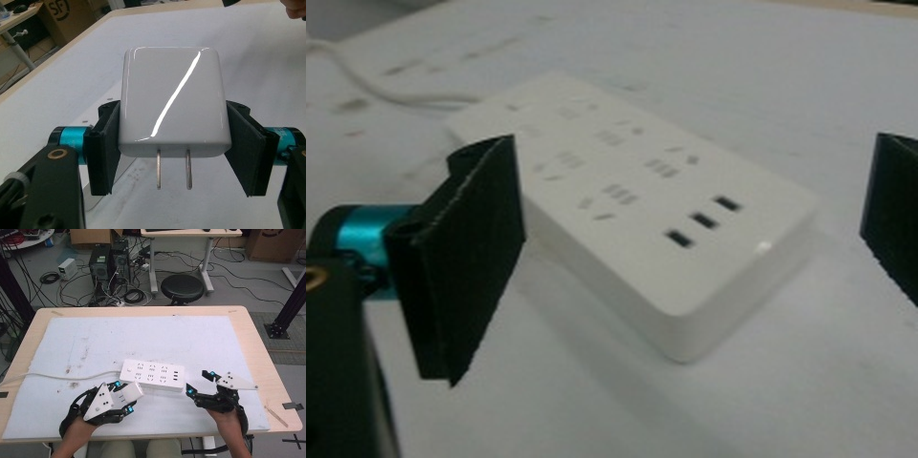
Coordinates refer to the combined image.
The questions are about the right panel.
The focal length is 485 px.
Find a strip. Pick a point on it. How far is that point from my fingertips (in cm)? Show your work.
Where the fingertips would meet: pixel (692, 227), depth ≈ 11.2 cm
Strip: pixel (629, 214), depth ≈ 20.7 cm
Forward = object depth − fingertip depth = 20.7 − 11.2 = 9.5 cm
Right of the fingertips ≈ -1.9 cm
Down from the fingertips ≈ 0.1 cm
Distance = √(forward² + right² + down²) = √(9.5² + (-1.9)² + 0.1²) = 9.7 cm
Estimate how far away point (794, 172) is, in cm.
26.4
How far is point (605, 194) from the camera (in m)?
0.22
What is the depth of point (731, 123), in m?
0.31
